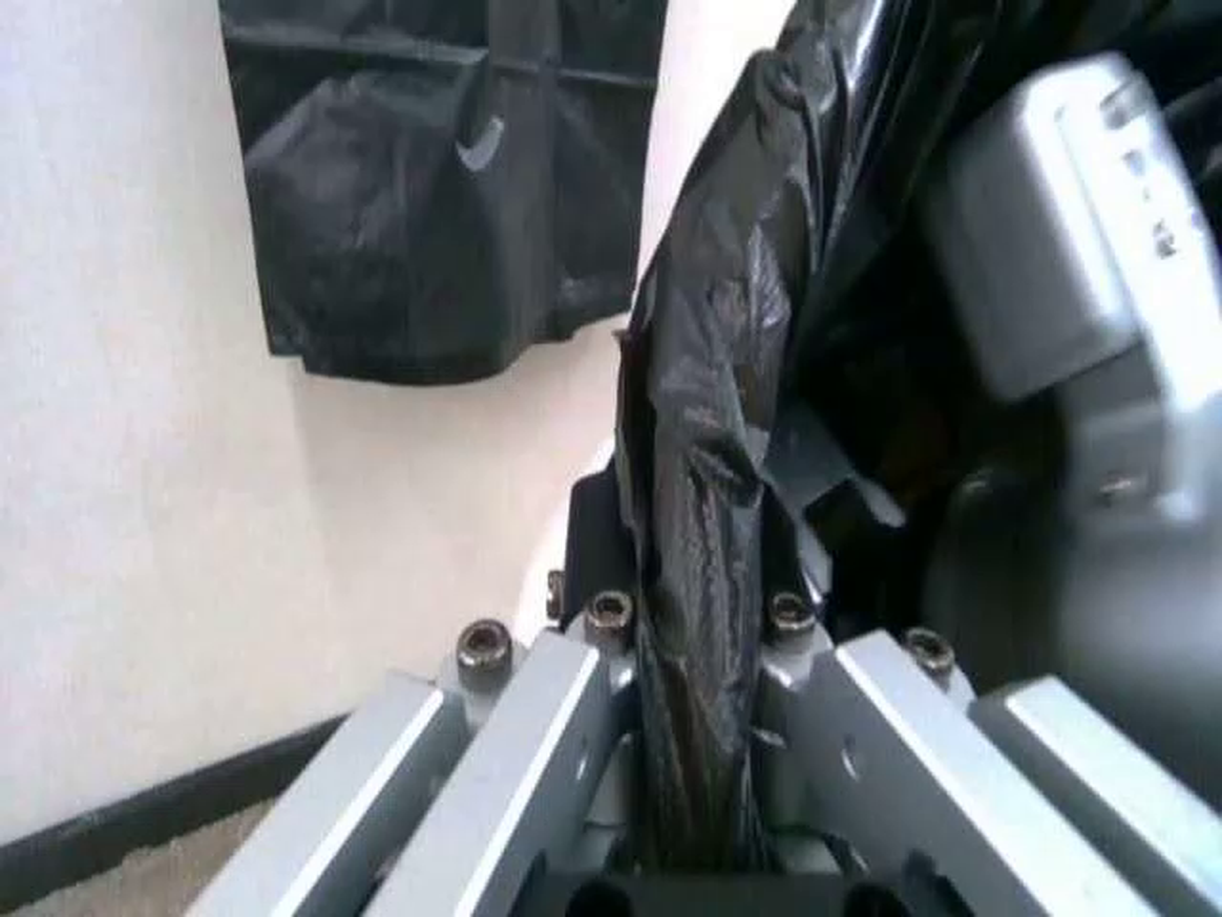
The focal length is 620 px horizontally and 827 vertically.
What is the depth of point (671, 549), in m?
0.095
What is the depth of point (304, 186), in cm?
32.7
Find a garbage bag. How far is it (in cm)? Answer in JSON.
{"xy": [443, 151], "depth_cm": 33.2}
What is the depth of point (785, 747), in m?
0.093
